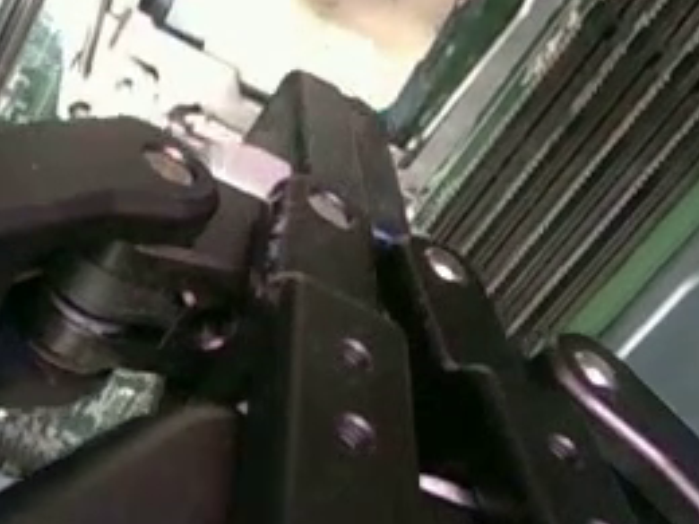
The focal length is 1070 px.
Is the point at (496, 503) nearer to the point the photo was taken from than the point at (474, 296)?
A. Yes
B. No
A.
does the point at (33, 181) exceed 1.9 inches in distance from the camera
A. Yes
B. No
A.
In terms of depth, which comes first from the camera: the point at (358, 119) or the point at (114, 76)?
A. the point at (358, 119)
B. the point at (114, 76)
A.
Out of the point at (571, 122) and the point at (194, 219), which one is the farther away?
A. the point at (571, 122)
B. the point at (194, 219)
A.
